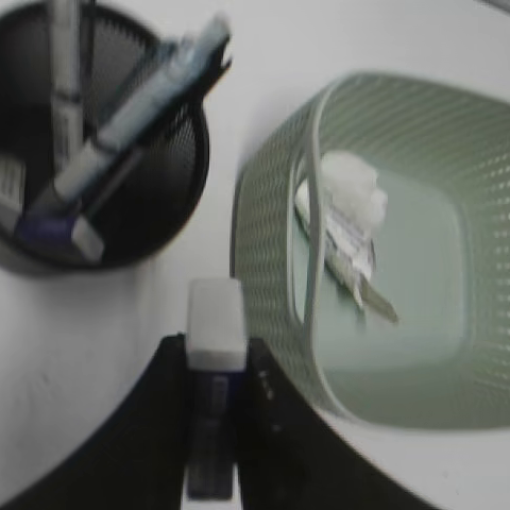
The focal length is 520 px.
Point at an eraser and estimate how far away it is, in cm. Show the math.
Location: (216, 309)
Edges: (216, 278), (216, 371)
Size in pixels = 371 − 278 = 93 px
Real size ≈ 2.0 cm
Distance = focal length × real size / size in pixels = 520 × 2.0 / 93 = 11.2 cm
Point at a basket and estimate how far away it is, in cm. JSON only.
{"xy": [270, 267], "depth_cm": 22.6}
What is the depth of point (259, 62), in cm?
31.1
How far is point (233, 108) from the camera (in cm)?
30.0
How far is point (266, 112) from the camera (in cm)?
30.9
